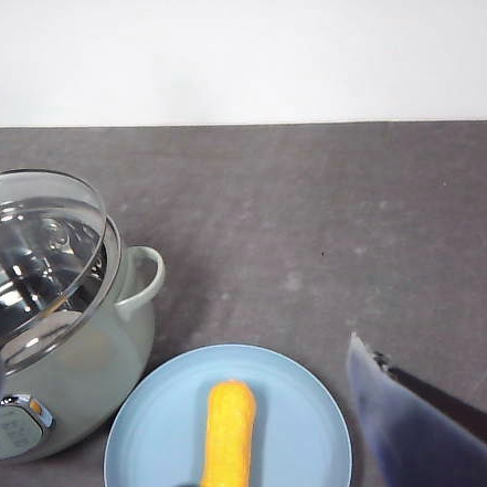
Wrist camera up/down from the tool axis toward the plate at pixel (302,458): Down.
the corn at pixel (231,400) depth along approach from fingertips: 0.227 meters.
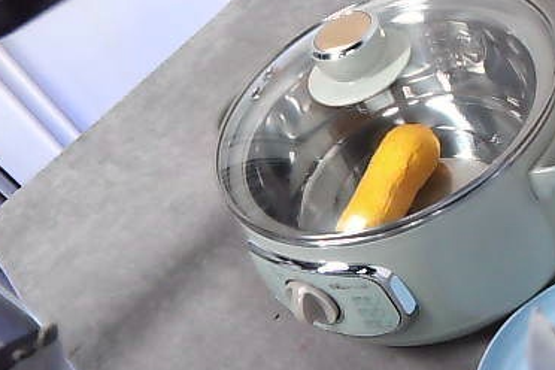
the lid at pixel (454,57) depth along approach from fingertips: 0.360 meters.
